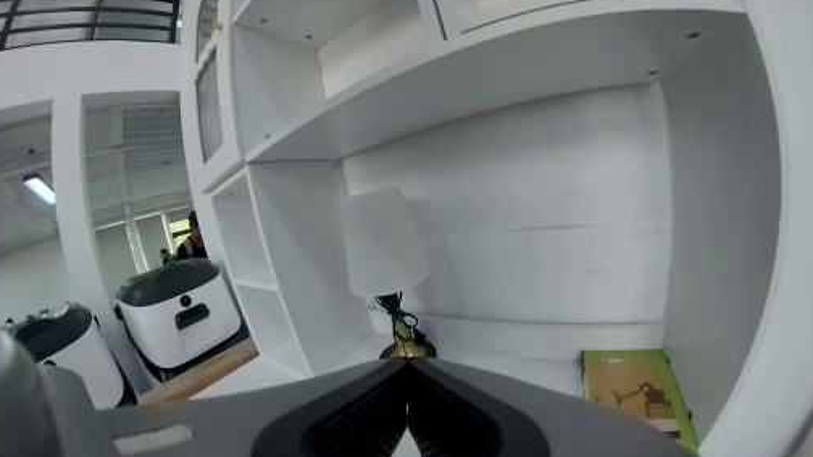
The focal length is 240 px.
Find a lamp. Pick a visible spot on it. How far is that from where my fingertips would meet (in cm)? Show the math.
Where the fingertips would meet: pixel (400, 358), depth ≈ 10.7 cm
Lamp: pixel (386, 257), depth ≈ 39.2 cm
Ahead = object depth − fingertip depth = 39.2 − 10.7 = 28.5 cm
Right of the fingertips ≈ -4.0 cm
Down from the fingertips ≈ -3.1 cm
Straight-line distance = √(ahead² + right² + down²) = √(28.5² + (-4.0)² + (-3.1)²) = 28.9 cm
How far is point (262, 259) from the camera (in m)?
0.64
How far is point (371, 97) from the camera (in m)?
0.26
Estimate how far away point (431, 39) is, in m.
0.19
